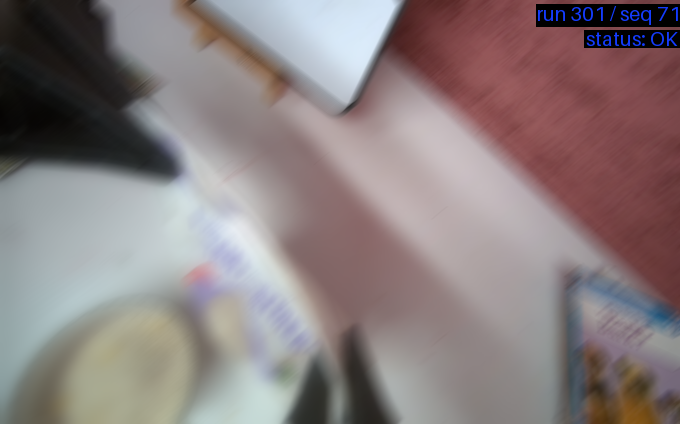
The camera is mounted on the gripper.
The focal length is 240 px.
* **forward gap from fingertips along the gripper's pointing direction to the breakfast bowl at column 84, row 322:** 6.6 cm
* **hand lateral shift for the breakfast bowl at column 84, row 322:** 19.9 cm left
